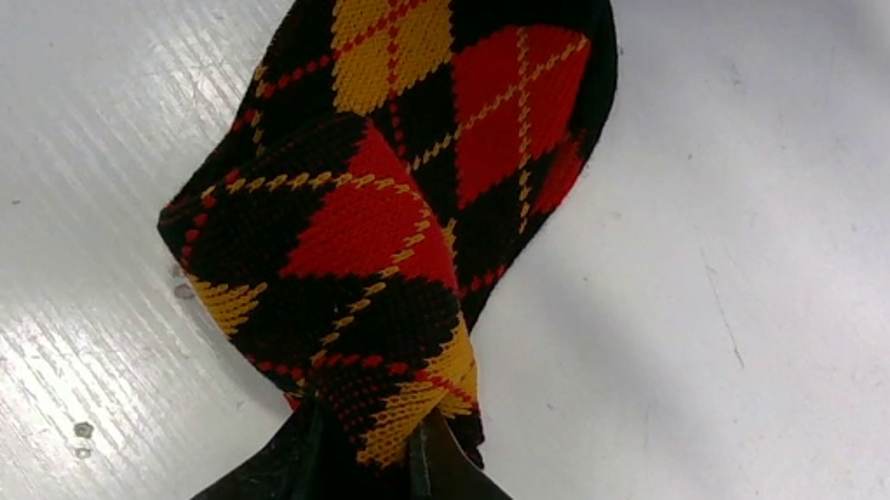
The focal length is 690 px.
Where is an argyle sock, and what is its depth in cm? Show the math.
Pixel: (425, 108)
Opposite edges: (192, 178), (491, 287)
Size in the image = sqrt((491 - 192)^2 + (287 - 178)^2) = 318 px
Actual size: about 7.4 cm
Depth = focal length * actual size / size in the image = 690 * 7.4 / 318 = 16.1 cm
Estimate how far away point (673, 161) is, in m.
0.186
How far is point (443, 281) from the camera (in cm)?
12.3
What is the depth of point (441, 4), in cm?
16.4
